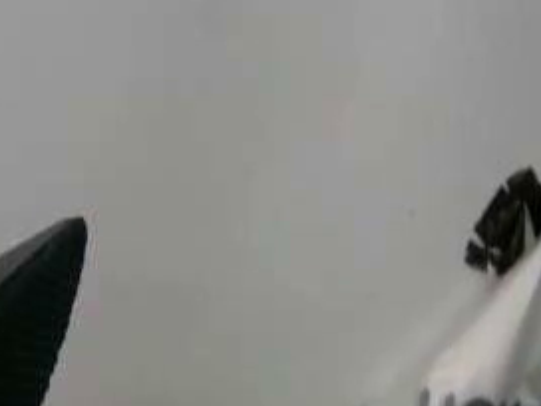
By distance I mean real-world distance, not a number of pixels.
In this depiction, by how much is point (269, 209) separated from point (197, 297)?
7.1cm

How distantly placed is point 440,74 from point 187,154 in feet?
0.612

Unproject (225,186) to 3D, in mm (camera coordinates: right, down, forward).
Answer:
(-31, -9, 466)

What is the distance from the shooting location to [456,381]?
461 millimetres

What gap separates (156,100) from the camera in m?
0.455

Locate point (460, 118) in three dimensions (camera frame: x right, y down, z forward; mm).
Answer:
(141, -46, 473)

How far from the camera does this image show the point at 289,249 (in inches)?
18.72

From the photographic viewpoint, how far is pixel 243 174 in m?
0.466

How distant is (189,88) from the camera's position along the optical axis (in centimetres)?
45.6

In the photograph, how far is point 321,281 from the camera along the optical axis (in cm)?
48.0

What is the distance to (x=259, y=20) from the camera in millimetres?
454

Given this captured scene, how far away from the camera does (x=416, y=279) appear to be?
1.595 ft

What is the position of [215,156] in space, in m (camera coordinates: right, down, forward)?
(-0.037, -0.025, 0.463)

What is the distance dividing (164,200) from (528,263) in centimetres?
26.7

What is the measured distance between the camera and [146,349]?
476mm

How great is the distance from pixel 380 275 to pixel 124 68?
21.6 cm

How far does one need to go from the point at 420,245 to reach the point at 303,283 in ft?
0.298

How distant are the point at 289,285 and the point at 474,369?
0.465 ft
